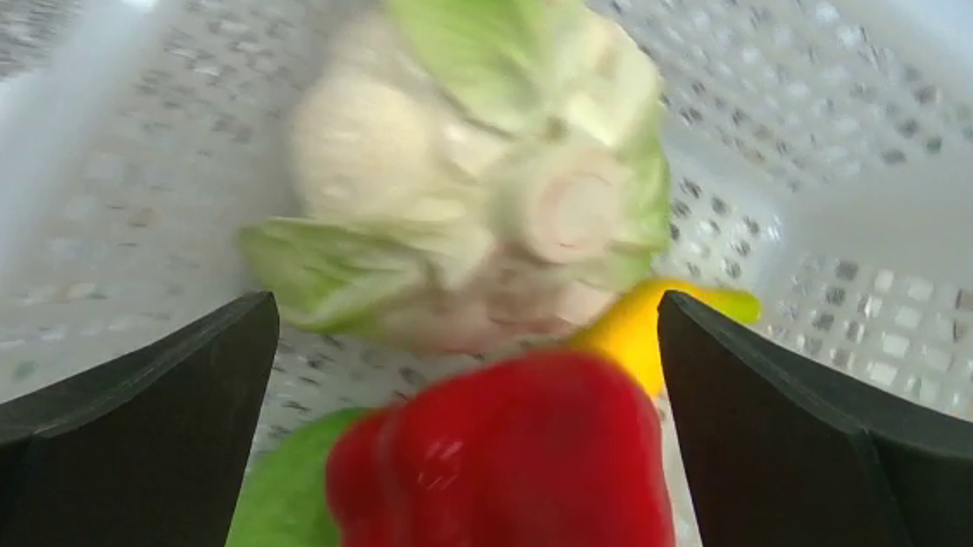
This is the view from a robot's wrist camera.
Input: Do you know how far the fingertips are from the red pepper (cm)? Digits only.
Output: 4
